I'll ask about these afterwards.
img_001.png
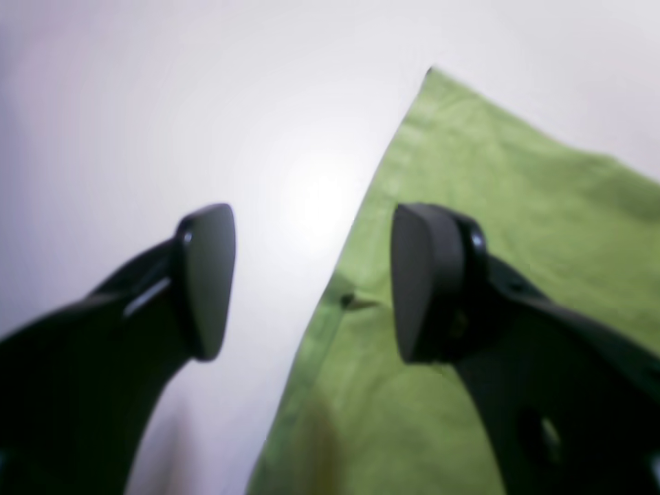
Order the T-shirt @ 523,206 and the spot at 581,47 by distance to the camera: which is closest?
the T-shirt @ 523,206

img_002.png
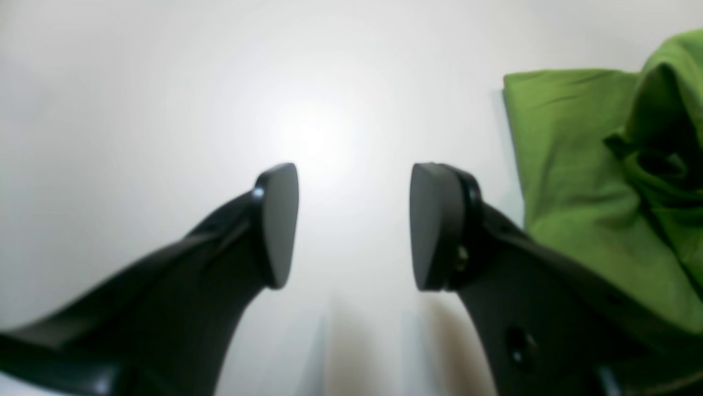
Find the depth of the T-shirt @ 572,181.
approx. 19.0 centimeters

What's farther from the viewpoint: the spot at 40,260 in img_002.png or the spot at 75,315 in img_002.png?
the spot at 40,260 in img_002.png

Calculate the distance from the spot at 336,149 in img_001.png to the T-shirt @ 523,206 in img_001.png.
approx. 13.7 centimeters

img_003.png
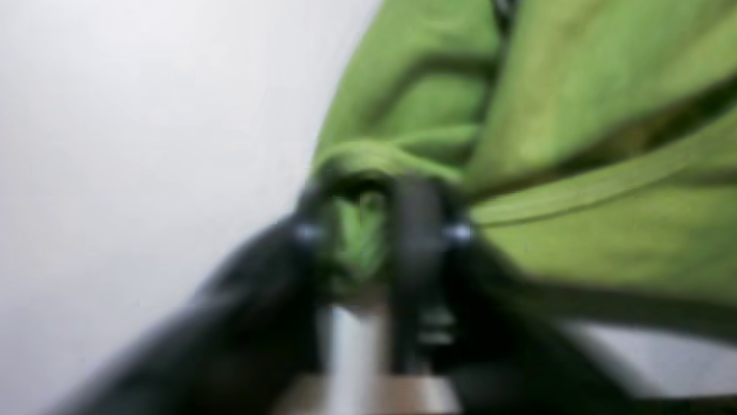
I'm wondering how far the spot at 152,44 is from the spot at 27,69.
approx. 2.7 centimeters

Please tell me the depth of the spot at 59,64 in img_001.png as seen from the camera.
approx. 27.2 centimeters

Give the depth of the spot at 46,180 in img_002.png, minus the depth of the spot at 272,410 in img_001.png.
3.2 centimeters

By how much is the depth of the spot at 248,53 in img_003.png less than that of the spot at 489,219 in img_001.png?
13.7 centimeters

